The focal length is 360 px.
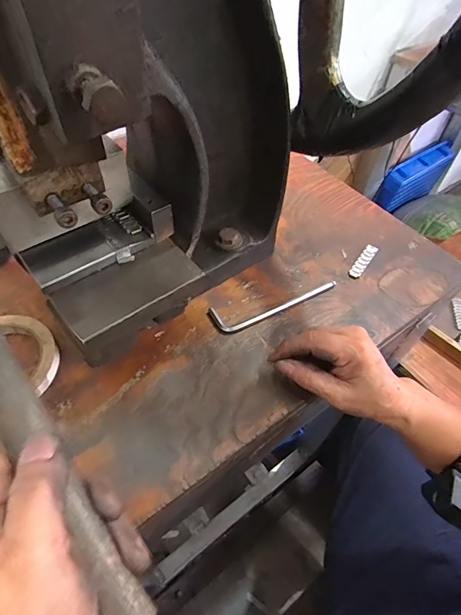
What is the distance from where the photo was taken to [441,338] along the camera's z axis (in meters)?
0.623

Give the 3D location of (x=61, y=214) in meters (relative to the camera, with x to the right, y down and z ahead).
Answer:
(-0.108, -0.059, 0.233)

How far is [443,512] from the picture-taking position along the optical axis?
0.277 meters

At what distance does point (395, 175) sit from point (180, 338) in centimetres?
115.3

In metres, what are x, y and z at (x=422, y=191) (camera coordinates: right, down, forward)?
(0.722, -0.436, 1.364)

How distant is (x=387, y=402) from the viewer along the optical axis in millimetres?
294

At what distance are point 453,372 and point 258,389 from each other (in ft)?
1.445

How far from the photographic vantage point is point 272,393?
329 mm

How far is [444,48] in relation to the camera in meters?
0.229

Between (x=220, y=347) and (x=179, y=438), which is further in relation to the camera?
(x=220, y=347)

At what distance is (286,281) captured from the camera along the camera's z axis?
0.413 metres

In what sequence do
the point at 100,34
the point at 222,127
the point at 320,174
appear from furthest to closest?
the point at 320,174 → the point at 222,127 → the point at 100,34

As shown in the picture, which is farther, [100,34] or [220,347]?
[220,347]

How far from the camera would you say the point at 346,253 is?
44.2cm

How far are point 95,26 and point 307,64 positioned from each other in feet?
0.714

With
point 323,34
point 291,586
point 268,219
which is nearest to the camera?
point 323,34

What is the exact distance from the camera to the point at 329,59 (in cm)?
30.2

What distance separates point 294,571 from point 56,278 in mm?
933

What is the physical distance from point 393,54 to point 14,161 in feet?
3.293

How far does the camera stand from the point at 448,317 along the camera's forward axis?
0.674m

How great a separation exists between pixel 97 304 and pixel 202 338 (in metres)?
0.118

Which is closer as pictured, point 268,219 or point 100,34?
point 100,34

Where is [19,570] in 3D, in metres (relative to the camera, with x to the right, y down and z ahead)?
(-0.077, 0.096, 0.132)
